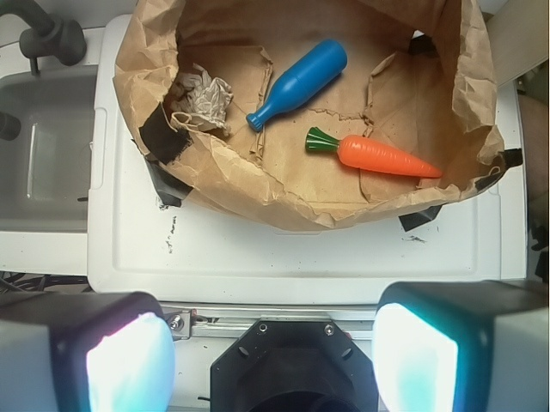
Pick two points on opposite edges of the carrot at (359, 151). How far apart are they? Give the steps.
True span: about 12.2 cm
Endpoints: (306, 140), (438, 169)
Span in the image = sqrt((438 - 306)^2 + (169 - 140)^2) = 135 px
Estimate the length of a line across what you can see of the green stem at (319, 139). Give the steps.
True span: about 2.9 cm
Endpoints: (306, 139), (337, 139)
Span in the image = 337 - 306 = 31 px
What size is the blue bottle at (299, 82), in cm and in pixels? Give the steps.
True span: about 11.2 cm
Endpoints: (250, 125), (342, 47)
Span in the image = sqrt((342 - 250)^2 + (125 - 47)^2) = 121 px
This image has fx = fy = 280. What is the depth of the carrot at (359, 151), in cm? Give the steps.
Depth = focal length * true span / span in the image = 280 * 12.2 / 135 = 25.3 cm
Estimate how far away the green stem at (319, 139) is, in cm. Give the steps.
Depth = focal length * true span / span in the image = 280 * 2.9 / 31 = 26.2 cm
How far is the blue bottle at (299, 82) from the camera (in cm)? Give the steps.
Depth = focal length * true span / span in the image = 280 * 11.2 / 121 = 25.9 cm
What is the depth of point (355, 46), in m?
0.279
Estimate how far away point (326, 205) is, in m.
0.274
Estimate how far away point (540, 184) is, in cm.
36.7
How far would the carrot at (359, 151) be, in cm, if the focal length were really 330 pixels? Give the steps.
Depth = focal length * true span / span in the image = 330 * 12.2 / 135 = 29.8 cm
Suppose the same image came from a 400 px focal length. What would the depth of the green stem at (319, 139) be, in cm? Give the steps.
Depth = focal length * true span / span in the image = 400 * 2.9 / 31 = 37.4 cm
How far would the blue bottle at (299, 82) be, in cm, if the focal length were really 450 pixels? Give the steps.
Depth = focal length * true span / span in the image = 450 * 11.2 / 121 = 41.7 cm
